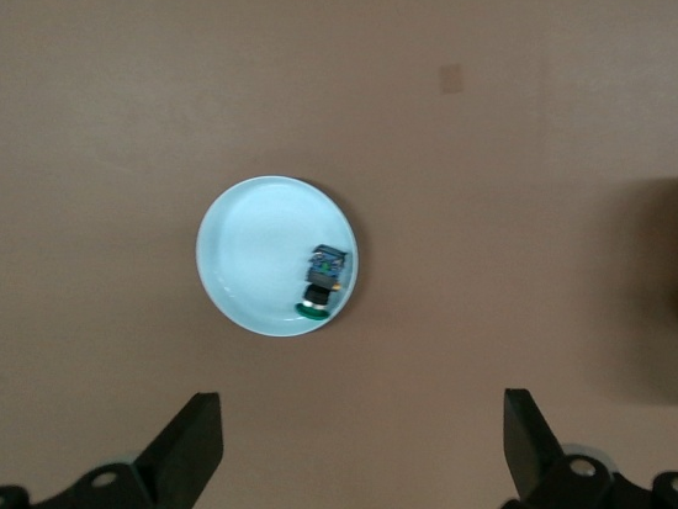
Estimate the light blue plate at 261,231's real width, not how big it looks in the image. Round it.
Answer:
19 cm
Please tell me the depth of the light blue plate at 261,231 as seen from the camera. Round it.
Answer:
55 cm
